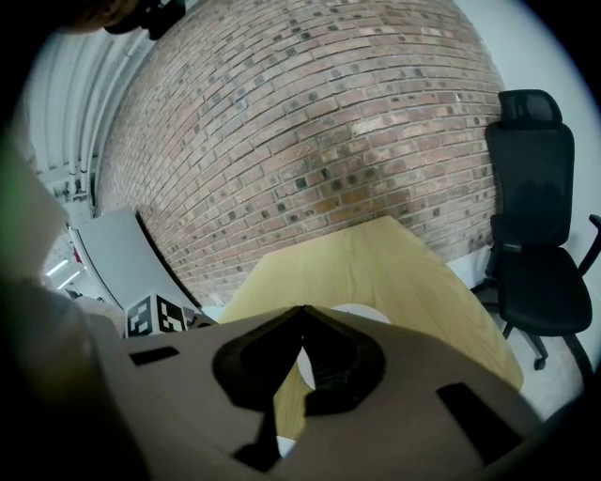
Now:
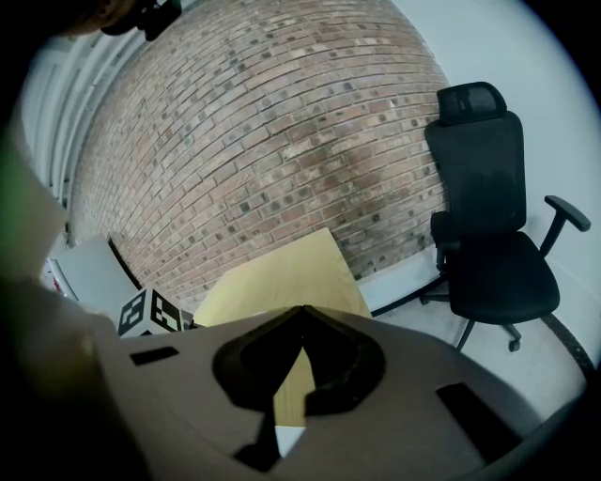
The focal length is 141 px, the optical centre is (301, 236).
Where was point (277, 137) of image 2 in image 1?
[347, 110]
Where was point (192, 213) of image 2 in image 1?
[236, 186]
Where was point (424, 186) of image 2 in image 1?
[481, 187]
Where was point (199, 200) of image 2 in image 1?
[247, 171]
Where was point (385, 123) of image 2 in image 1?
[452, 116]
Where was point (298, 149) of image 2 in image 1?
[369, 126]
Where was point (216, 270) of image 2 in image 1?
[255, 251]
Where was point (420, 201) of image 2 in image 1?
[476, 201]
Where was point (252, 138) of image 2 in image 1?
[318, 107]
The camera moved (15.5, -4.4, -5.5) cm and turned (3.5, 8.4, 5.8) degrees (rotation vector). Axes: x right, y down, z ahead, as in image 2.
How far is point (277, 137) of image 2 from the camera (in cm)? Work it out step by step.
Same point in image 1: (347, 110)
Lens distortion: too large to triangulate
Estimated depth: about 50.0 cm
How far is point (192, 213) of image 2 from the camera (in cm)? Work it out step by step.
Same point in image 1: (236, 186)
Lens distortion: too large to triangulate
Estimated depth: about 61.1 cm
